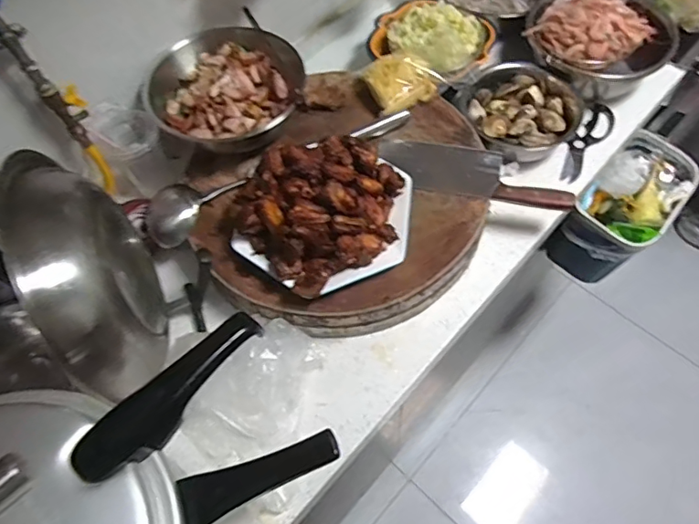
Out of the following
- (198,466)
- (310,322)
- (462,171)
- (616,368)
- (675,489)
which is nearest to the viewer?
(198,466)

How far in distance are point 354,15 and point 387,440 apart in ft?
3.544

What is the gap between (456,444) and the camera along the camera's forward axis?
147.1 centimetres

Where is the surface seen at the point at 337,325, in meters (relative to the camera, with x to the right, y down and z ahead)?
(-0.016, 0.087, 0.718)

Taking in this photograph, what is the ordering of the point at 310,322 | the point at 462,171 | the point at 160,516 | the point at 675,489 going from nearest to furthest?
the point at 160,516 → the point at 310,322 → the point at 462,171 → the point at 675,489

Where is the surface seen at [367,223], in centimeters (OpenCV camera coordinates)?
(2.4, -5.1, 68.3)

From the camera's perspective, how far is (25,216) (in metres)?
0.532

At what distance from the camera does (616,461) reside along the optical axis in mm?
1415

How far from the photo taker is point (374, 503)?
1.374 metres

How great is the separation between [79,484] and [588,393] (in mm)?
1396

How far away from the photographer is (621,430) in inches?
56.54

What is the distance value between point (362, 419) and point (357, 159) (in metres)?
0.353

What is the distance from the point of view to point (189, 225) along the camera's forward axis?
2.547ft

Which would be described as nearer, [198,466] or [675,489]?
[198,466]

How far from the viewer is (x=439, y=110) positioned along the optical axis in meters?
0.858

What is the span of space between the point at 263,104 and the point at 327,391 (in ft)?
1.467

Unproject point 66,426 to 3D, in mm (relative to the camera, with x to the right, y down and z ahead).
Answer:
(-244, 142, 461)

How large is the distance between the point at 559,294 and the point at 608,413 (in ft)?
1.187

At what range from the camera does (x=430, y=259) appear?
726 millimetres

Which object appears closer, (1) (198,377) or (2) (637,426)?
(1) (198,377)

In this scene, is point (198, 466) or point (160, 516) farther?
point (198, 466)

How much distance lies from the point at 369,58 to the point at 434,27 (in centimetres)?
13.1

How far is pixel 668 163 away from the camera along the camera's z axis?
1.010m
